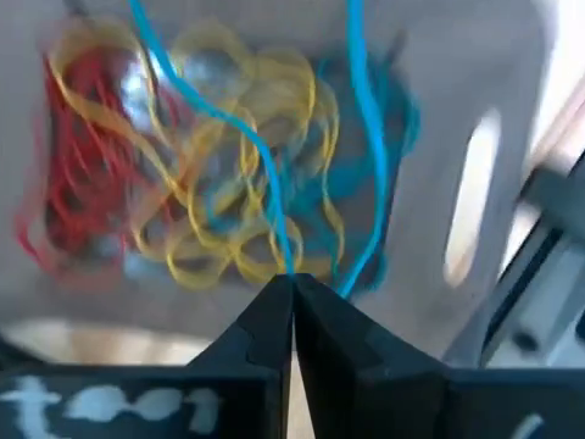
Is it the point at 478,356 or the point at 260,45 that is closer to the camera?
the point at 260,45

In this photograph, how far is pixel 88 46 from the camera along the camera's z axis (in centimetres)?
18.4

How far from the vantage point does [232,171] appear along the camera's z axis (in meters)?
0.197

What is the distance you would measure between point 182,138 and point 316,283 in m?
0.125

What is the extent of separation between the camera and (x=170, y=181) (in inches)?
7.67

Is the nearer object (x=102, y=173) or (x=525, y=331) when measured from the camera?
(x=102, y=173)

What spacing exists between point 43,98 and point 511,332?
0.903ft

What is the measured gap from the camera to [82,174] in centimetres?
19.1

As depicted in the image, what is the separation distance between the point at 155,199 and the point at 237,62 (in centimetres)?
7.9

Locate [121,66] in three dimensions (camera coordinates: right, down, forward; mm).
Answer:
(-84, -75, 186)

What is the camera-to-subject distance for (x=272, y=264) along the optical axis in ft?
0.676

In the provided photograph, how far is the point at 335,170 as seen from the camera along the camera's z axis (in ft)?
0.664

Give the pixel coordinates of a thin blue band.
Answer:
(375, 139)

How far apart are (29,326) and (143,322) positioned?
2.48 inches

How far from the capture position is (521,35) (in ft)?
0.663

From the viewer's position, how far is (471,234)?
215 millimetres

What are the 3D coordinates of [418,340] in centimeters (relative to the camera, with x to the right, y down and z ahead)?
(6.9, 6.7, 22.2)
